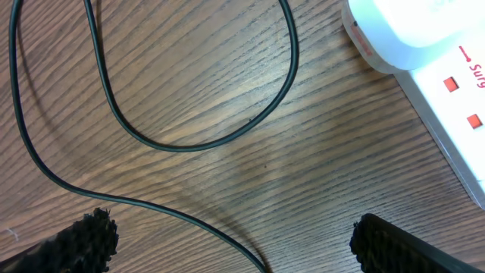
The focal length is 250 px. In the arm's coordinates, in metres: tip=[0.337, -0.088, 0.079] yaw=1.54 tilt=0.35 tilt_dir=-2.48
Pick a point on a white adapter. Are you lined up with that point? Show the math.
White adapter: pixel (428, 49)
Going straight down, the gripper lands at: (267, 164)
Offset right in the picture ≈ 0.069 m
Offset up in the picture ≈ 0.068 m
Picture right, in the arm's axes = (cos(yaw), sin(yaw)) = (cos(1.54), sin(1.54)) = (0.031, 1.000)
Picture up, in the arm's axes = (-sin(yaw), cos(yaw)) = (-1.000, 0.031)
Move = offset right × picture right + offset up × picture up = 0.069 × (0.031, 1.000) + 0.068 × (-1.000, 0.031) = (-0.066, 0.071) m
Target = tip + move = (0.337, -0.088) + (-0.066, 0.071) = (0.271, -0.017) m
Distance to move = √((-0.066)² + 0.071²) = 0.097 m
Lined up (within 0.02 m)? 0.097 ≥ 0.02, so no
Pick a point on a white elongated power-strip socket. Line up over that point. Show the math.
White elongated power-strip socket: pixel (449, 105)
Going straight down, the gripper lands at: (267, 164)
Offset right in the picture ≈ 0.096 m
Offset up in the picture ≈ 0.045 m
Picture right, in the arm's axes = (cos(yaw), sin(yaw)) = (cos(1.54), sin(1.54)) = (0.031, 1.000)
Picture up, in the arm's axes = (-sin(yaw), cos(yaw)) = (-1.000, 0.031)
Move = offset right × picture right + offset up × picture up = 0.096 × (0.031, 1.000) + 0.045 × (-1.000, 0.031) = (-0.042, 0.097) m
Target = tip + move = (0.337, -0.088) + (-0.042, 0.097) = (0.295, 0.009) m
Distance to move = √((-0.042)² + 0.097²) = 0.106 m
Lined up before moving (within 0.02 m)? 0.106 ≥ 0.02, so no
